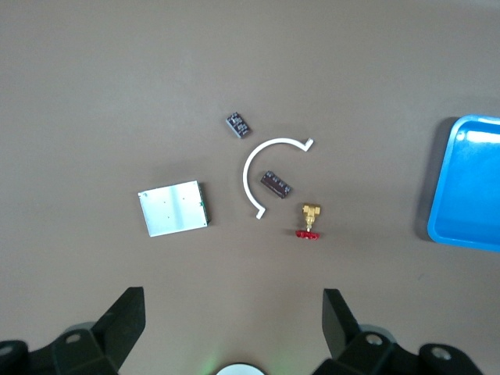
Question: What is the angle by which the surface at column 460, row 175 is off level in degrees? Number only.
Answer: 0

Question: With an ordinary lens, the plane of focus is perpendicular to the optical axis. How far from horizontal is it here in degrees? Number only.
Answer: 9

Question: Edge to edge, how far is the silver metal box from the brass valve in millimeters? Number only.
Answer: 200

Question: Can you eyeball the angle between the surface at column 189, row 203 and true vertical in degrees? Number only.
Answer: 90

